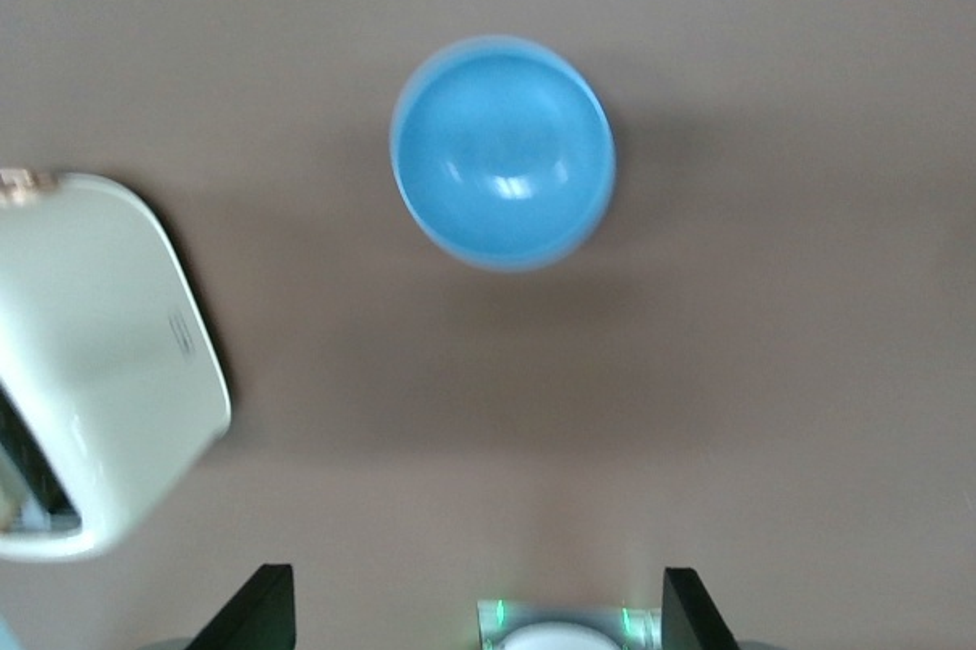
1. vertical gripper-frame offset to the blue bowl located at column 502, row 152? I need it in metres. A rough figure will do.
up 0.17 m
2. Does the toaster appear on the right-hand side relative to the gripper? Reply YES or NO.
NO
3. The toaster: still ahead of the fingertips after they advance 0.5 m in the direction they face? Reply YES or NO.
NO
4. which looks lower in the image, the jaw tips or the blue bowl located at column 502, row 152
the jaw tips
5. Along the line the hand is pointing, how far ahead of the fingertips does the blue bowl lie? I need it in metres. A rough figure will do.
about 0.27 m
